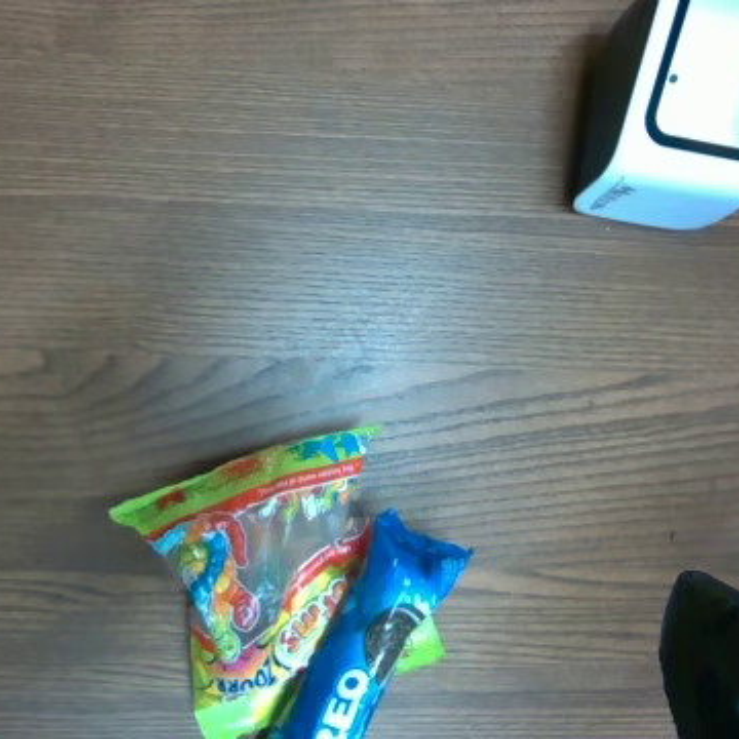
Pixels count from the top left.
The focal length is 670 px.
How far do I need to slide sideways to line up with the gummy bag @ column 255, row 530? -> Left 2.3 cm.
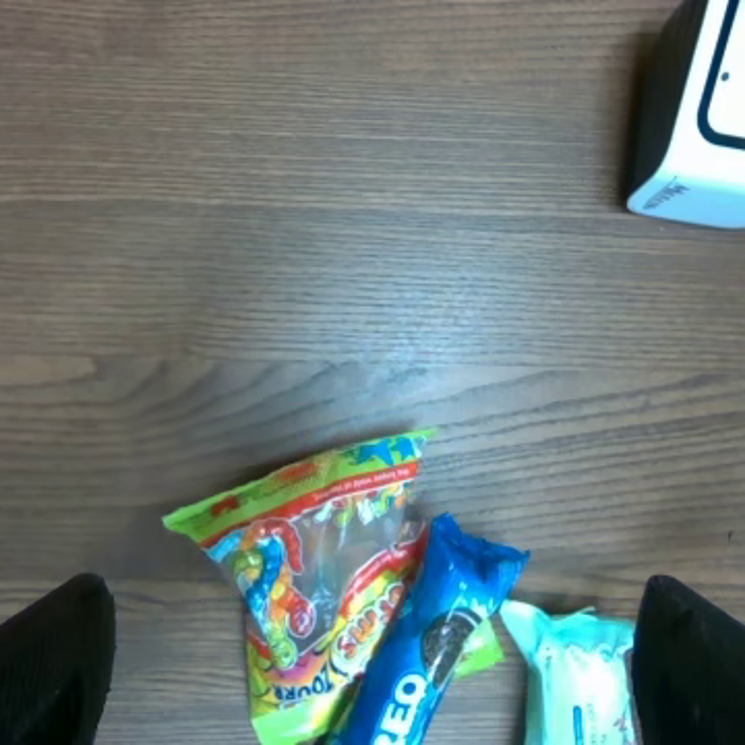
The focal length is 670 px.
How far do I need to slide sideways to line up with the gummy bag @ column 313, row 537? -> Left 2.5 cm.
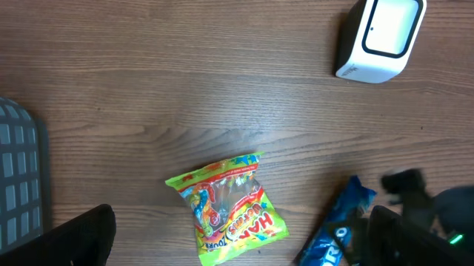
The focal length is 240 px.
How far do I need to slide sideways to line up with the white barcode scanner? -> Right 20.4 cm.
